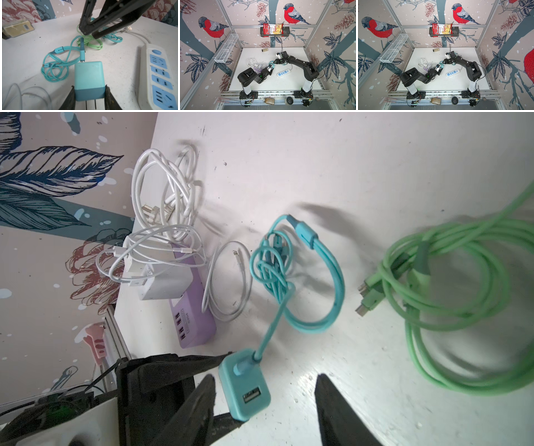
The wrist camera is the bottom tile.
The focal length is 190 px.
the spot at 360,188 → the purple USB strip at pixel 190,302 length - 24 cm
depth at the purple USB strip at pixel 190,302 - 26 cm
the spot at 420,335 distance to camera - 12 cm
